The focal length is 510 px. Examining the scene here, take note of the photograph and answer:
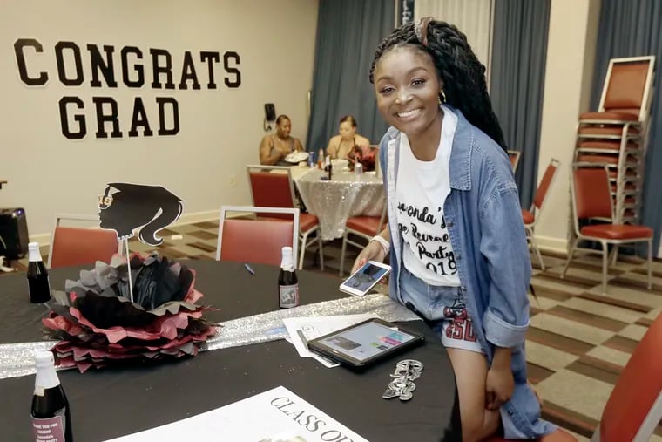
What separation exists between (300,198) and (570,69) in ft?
8.16

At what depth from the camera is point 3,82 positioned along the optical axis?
4375mm

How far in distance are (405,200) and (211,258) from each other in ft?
10.1

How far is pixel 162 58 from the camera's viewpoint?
5273mm

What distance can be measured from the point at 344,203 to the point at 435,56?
2.58 meters

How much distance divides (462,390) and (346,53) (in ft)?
18.3

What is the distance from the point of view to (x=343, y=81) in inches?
247

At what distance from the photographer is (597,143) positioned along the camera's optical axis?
4.05 metres

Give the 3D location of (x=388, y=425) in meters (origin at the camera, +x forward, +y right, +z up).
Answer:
(0.89, 0.10, -0.35)

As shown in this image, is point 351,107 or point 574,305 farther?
point 351,107

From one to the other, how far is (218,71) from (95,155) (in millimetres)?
1652

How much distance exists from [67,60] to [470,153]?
15.0 feet

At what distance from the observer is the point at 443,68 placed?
1264 millimetres

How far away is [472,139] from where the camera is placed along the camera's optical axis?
4.18 ft

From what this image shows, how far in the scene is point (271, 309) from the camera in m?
1.39

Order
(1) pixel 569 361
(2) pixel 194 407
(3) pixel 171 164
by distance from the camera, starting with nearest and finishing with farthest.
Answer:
(2) pixel 194 407 < (1) pixel 569 361 < (3) pixel 171 164

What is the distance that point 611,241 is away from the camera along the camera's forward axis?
3488mm

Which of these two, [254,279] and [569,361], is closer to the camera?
[254,279]

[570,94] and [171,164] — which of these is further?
[171,164]

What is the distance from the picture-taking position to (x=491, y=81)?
500 centimetres

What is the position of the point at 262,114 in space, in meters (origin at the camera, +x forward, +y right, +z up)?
(6.28, -0.84, 1.30)

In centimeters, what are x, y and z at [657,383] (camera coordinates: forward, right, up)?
(92, 58, -29)

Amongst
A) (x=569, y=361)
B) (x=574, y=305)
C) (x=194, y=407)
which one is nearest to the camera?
(x=194, y=407)
